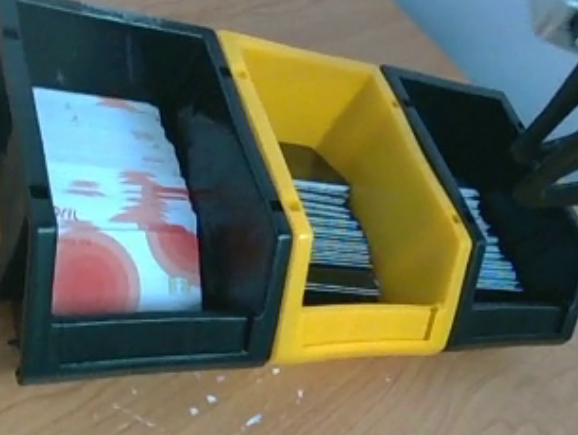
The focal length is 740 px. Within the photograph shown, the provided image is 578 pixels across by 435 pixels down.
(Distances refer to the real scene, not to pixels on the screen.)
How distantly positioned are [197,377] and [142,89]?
16.7 centimetres

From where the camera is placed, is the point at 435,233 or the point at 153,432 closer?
the point at 153,432

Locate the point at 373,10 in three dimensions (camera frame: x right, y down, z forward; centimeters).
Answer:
(7.8, -19.3, 71.6)

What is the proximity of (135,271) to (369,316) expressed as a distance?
12.3 cm

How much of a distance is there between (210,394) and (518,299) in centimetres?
24.2

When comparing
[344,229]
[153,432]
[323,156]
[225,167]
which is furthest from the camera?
[323,156]

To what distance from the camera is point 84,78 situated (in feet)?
1.315

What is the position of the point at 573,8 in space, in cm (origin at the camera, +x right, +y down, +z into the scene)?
(12.6, -9.2, 34.0)

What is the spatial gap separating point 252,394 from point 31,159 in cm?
16.3

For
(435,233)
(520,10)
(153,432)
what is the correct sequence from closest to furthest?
(153,432) → (435,233) → (520,10)

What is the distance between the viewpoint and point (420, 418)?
423 mm

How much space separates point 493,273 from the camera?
1.649ft

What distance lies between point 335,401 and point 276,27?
32.9 cm

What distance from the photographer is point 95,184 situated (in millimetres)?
370

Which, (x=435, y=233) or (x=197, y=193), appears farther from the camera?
(x=435, y=233)

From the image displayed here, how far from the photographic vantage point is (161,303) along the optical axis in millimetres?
359

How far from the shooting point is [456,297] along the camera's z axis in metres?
0.417

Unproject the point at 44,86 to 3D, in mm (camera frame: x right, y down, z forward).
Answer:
(-130, -69, 392)

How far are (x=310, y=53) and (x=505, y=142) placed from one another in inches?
6.64

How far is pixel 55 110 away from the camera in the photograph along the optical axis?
0.387m

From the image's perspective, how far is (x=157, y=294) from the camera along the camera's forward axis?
1.176ft

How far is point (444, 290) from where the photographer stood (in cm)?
41.4

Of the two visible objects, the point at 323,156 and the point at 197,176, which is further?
the point at 323,156
